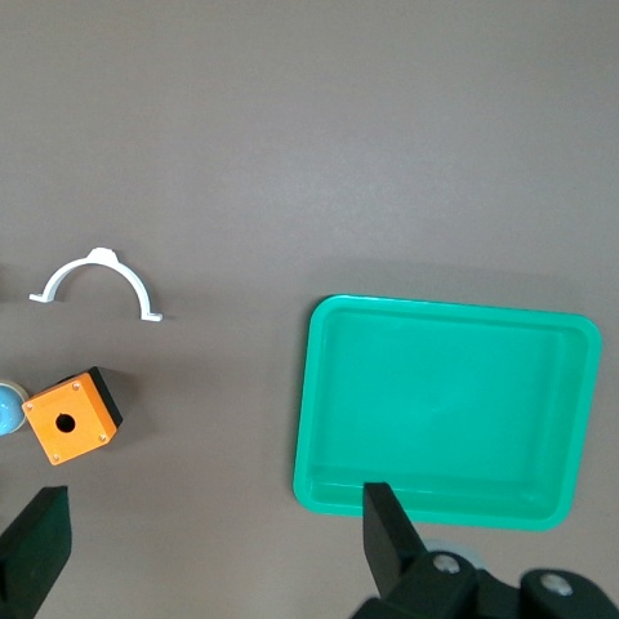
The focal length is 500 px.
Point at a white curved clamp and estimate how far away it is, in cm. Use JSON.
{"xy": [105, 257], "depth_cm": 56.8}
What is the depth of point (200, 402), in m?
0.605
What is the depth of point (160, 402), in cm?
60.6
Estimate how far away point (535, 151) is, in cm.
55.6
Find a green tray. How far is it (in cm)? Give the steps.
Location: (450, 402)
Endpoints: (301, 400), (585, 425)
Span in the image = √((585 − 301)² + (425 − 400)²) = 285 px
Real span ≈ 33.0 cm
Distance from the camera = focal length × real span ÷ span in the image = 500 × 33.0 ÷ 285 = 57.9 cm
